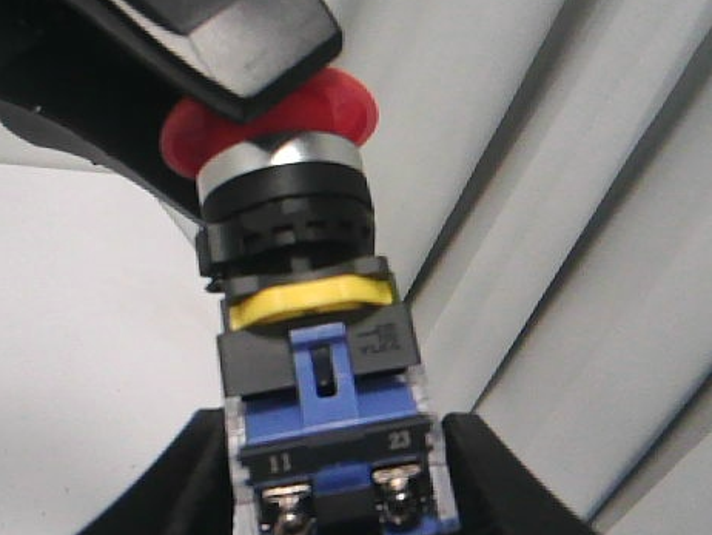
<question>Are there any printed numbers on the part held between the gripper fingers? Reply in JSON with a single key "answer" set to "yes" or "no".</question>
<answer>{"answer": "yes"}</answer>
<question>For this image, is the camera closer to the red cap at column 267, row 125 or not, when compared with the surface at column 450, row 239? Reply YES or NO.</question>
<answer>YES.</answer>
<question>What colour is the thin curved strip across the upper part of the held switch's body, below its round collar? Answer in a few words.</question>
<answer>Bright yellow.</answer>
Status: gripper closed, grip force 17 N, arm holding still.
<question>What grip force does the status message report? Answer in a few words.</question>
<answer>17 N</answer>
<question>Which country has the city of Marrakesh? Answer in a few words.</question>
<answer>Morocco</answer>
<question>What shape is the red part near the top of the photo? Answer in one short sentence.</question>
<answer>It is rounded, like a wide mushroom-shaped button.</answer>
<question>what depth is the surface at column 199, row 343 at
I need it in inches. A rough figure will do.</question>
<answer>29 inches.</answer>
